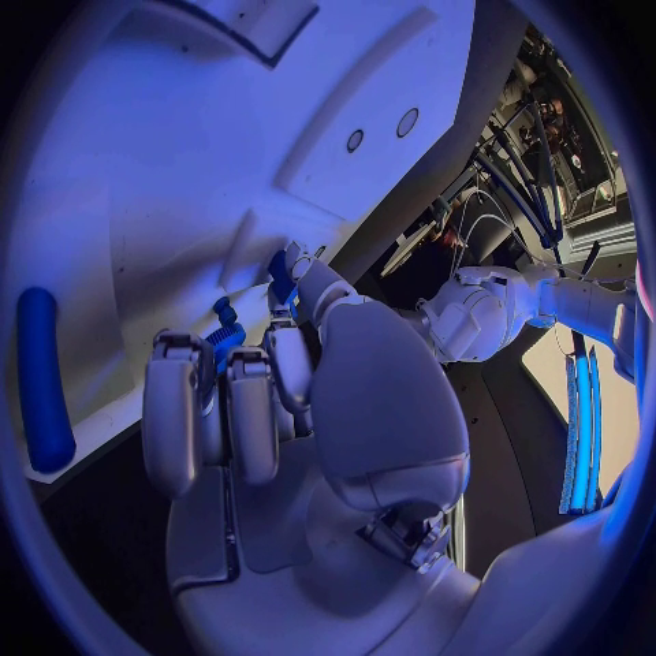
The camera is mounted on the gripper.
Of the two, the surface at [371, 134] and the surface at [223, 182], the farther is the surface at [371, 134].
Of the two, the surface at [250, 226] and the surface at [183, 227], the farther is the surface at [250, 226].
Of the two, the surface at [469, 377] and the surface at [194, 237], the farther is the surface at [469, 377].
